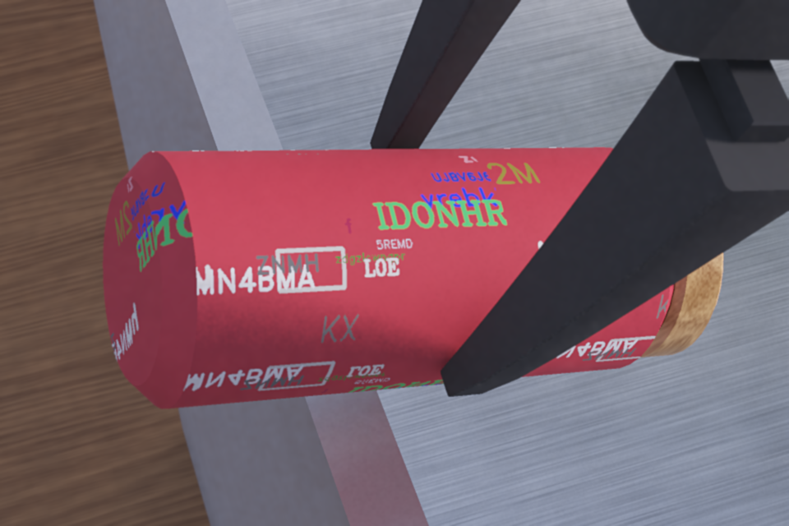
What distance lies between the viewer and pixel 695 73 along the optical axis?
10.34 inches

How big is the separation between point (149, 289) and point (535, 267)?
3.40 inches

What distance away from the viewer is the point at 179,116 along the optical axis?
0.58 metres

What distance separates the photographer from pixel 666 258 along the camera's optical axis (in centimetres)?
27.6

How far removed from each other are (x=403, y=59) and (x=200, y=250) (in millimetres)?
82

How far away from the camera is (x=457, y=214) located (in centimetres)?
35.1

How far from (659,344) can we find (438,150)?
0.08m

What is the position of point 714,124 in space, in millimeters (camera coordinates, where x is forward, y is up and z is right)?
(257, 24, 56)

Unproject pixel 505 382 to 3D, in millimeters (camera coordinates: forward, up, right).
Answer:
(347, -28, 26)

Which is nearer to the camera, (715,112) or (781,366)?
(715,112)

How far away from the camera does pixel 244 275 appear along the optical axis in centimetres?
32.4

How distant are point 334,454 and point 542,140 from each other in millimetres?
289

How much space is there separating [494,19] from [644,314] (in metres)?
0.09

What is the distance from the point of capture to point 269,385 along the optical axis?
0.34m

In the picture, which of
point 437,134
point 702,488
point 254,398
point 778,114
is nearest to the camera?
point 778,114

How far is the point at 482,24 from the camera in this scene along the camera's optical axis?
344 mm

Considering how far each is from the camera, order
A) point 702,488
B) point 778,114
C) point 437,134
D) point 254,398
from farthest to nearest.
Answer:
point 437,134 > point 702,488 > point 254,398 > point 778,114

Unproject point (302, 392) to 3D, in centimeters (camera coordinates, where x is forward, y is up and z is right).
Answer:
(35.0, -3.1, -2.2)

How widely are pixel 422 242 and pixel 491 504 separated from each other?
229 mm

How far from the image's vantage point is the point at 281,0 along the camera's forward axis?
0.72m

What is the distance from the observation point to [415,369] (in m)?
0.36
